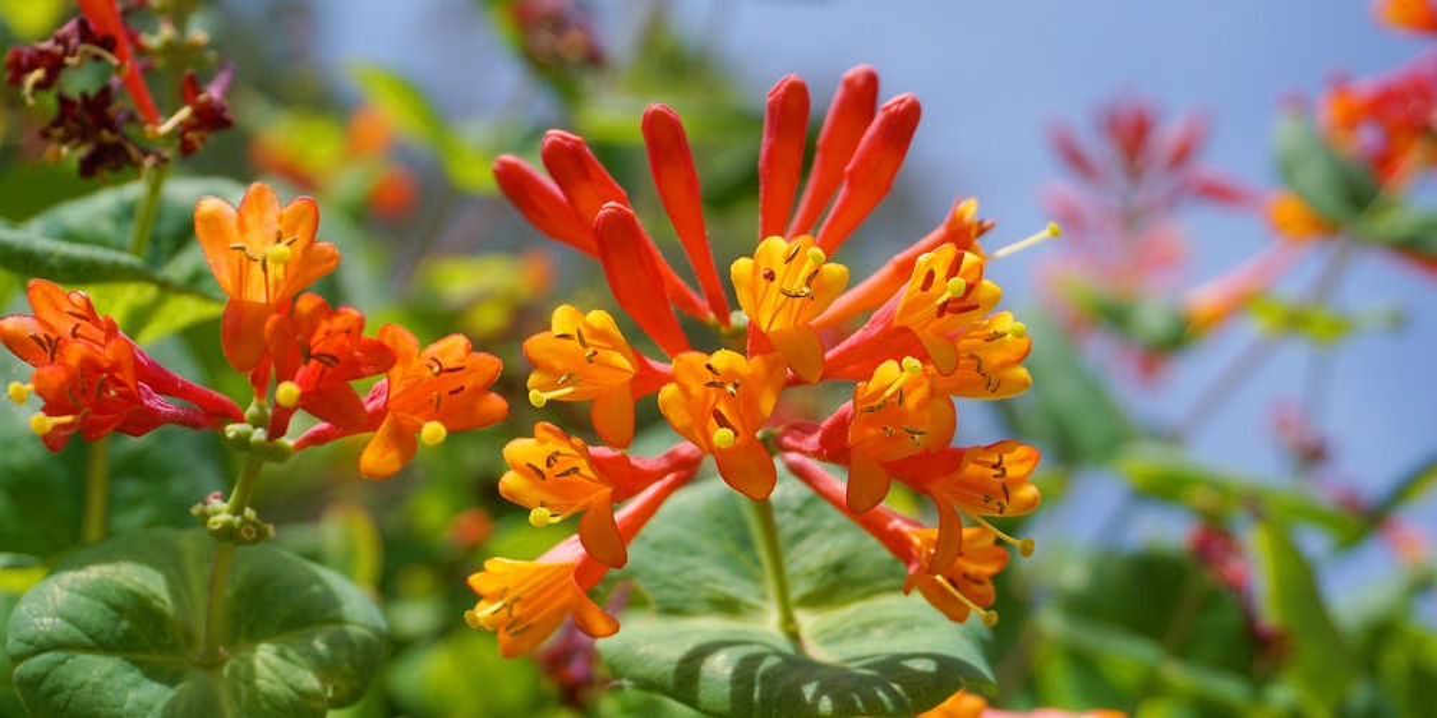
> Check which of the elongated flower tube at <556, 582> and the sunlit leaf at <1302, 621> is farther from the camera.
The sunlit leaf
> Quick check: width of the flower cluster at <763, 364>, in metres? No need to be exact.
Approx. 0.08m
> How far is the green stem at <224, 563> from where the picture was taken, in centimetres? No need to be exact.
Approx. 25cm
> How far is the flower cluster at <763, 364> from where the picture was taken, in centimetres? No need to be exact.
Approx. 25cm
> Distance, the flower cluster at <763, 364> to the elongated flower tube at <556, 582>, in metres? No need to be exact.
Approx. 0.04m
